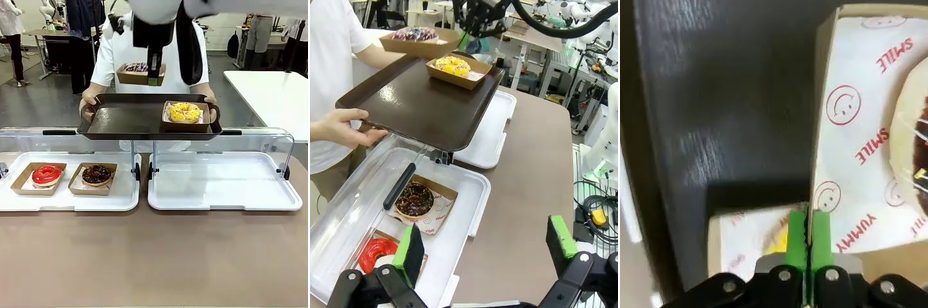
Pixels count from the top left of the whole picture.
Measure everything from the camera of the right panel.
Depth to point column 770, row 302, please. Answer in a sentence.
Along the camera's viewing axis, point column 770, row 302 is 92 mm out.
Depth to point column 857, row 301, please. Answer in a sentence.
Along the camera's viewing axis, point column 857, row 301 is 93 mm out.
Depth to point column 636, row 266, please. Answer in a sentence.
Along the camera's viewing axis, point column 636, row 266 is 469 mm out.
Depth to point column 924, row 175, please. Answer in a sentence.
Along the camera's viewing axis, point column 924, row 175 is 129 mm out.
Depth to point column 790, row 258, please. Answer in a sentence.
Along the camera's viewing axis, point column 790, row 258 is 116 mm out.
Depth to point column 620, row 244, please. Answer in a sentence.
Along the camera's viewing axis, point column 620, row 244 is 454 mm out.
